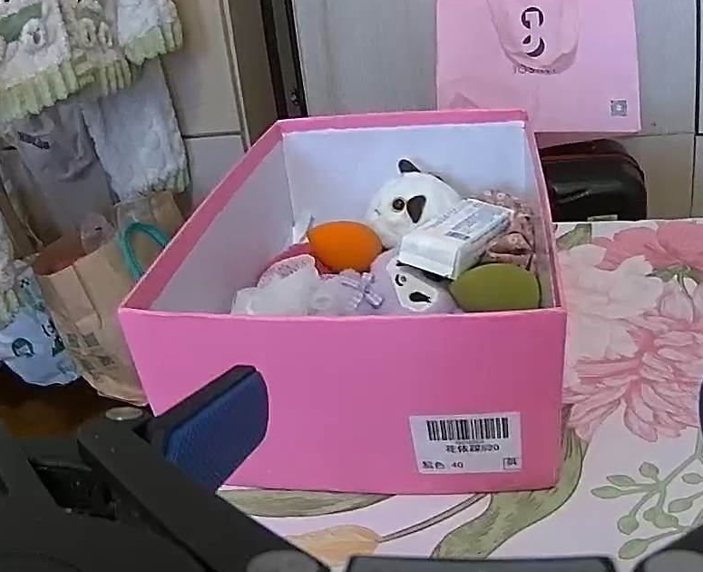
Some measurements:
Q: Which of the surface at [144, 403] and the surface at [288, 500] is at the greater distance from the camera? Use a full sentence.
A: Of the two, the surface at [144, 403] and the surface at [288, 500], the farther is the surface at [144, 403].
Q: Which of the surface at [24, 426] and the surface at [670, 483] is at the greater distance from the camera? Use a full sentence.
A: Of the two, the surface at [24, 426] and the surface at [670, 483], the farther is the surface at [24, 426].
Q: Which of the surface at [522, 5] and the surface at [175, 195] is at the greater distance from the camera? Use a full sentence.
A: Of the two, the surface at [522, 5] and the surface at [175, 195], the farther is the surface at [175, 195].
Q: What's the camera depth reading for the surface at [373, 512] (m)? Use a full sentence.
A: In camera coordinates, the surface at [373, 512] has a depth of 0.328 m.
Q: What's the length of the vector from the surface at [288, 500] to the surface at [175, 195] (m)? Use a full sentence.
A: The direct distance between the surface at [288, 500] and the surface at [175, 195] works out to 1.185 m.
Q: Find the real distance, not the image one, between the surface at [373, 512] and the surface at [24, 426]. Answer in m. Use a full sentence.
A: Measured point to point, the surface at [373, 512] and the surface at [24, 426] are 1.357 m apart.
